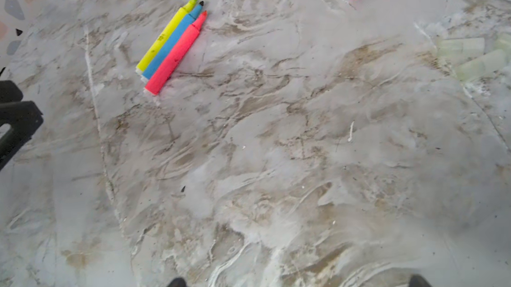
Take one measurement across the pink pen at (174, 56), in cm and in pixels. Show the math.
True span ~ 11.7 cm
Opposite edges: (149, 92), (206, 13)
Span in the image = sqrt((206 - 149)**2 + (92 - 13)**2) = 97 px
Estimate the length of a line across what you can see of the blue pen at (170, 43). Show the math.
True span ~ 11.9 cm
Opposite edges: (143, 78), (203, 1)
Span in the image = sqrt((203 - 143)**2 + (78 - 1)**2) = 98 px
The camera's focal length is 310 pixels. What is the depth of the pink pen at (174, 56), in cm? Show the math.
Distance from the camera = focal length * true span / span in the image = 310 * 11.7 / 97 = 37.4 cm
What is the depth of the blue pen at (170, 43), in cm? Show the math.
Distance from the camera = focal length * true span / span in the image = 310 * 11.9 / 98 = 37.6 cm
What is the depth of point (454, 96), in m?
0.26
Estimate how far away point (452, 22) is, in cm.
28.5
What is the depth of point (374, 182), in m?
0.26
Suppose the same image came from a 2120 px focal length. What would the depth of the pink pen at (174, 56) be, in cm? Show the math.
Distance from the camera = focal length * true span / span in the image = 2120 * 11.7 / 97 = 255.7 cm
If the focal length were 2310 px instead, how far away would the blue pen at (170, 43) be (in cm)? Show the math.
Distance from the camera = focal length * true span / span in the image = 2310 * 11.9 / 98 = 280.5 cm
